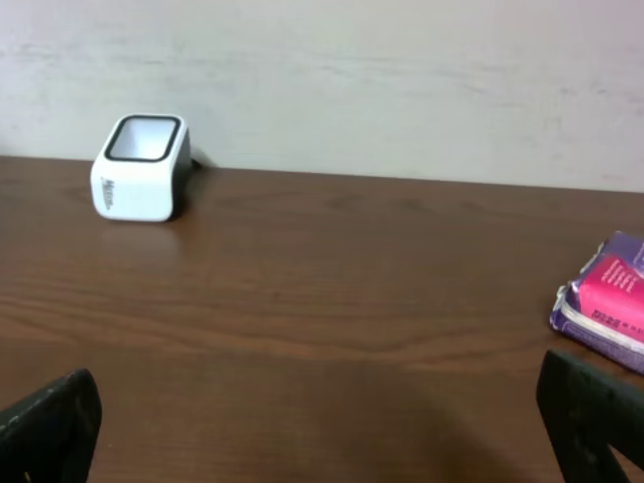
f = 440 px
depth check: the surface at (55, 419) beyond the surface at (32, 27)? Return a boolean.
false
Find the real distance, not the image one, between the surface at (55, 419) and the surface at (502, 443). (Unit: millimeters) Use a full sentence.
The distance separating the surface at (55, 419) and the surface at (502, 443) is roughly 271 millimetres.
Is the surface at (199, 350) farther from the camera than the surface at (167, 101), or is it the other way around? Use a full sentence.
Between the surface at (199, 350) and the surface at (167, 101), the more distant from the lens is the surface at (167, 101).
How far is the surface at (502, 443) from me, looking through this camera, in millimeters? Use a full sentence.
The surface at (502, 443) appears at a camera distance of 274 millimetres.
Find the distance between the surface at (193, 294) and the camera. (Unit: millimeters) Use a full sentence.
The camera sees the surface at (193, 294) at a depth of 377 millimetres.
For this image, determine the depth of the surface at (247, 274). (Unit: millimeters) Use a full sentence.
The image puts the surface at (247, 274) at a depth of 407 millimetres.
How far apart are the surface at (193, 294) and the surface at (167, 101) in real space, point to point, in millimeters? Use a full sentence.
The estimated distance from the surface at (167, 101) to the surface at (193, 294) is 309 millimetres.
